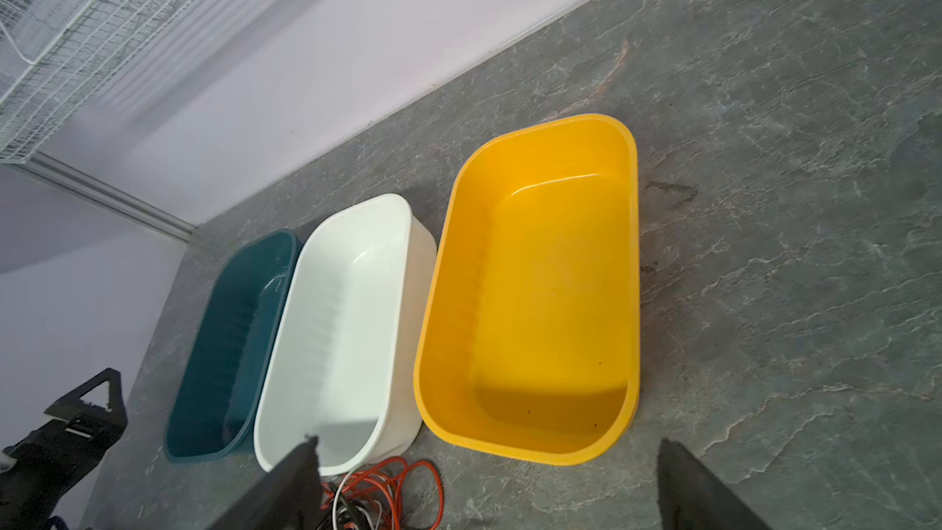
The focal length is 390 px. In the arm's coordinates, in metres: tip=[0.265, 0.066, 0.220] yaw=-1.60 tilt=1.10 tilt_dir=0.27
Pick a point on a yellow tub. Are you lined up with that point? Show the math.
Yellow tub: pixel (525, 381)
Going straight down, the gripper lands at: (647, 483)
Gap right in the image: about -0.078 m
Gap up in the image: about 0.068 m
Image right, in the arm's axes = (cos(yaw), sin(yaw)) = (cos(-1.60), sin(-1.60)) = (-0.029, -1.000)
Image up, in the arm's axes = (-sin(yaw), cos(yaw)) = (1.000, -0.029)
Move = gap right * image right + gap up * image up = -0.078 * (-0.029, -1.000) + 0.068 * (1.000, -0.029) = (0.070, 0.076) m
Target = tip + move = (0.265, 0.066) + (0.070, 0.076) = (0.335, 0.142) m
Distance to move = sqrt(0.070^2 + 0.076^2) = 0.103 m
Lined up (within 0.02 m)? 0.103 >= 0.02, so no
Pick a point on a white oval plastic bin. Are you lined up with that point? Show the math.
White oval plastic bin: pixel (337, 391)
Going straight down, the gripper lands at: (647, 483)
Gap right in the image: about -0.298 m
Gap up in the image: about 0.086 m
Image right, in the arm's axes = (cos(yaw), sin(yaw)) = (cos(-1.60), sin(-1.60)) = (-0.029, -1.000)
Image up, in the arm's axes = (-sin(yaw), cos(yaw)) = (1.000, -0.029)
Move = gap right * image right + gap up * image up = -0.298 * (-0.029, -1.000) + 0.086 * (1.000, -0.029) = (0.095, 0.296) m
Target = tip + move = (0.265, 0.066) + (0.095, 0.296) = (0.360, 0.362) m
Distance to move = sqrt(0.095^2 + 0.296^2) = 0.311 m
Lined up (within 0.02 m)? 0.311 >= 0.02, so no
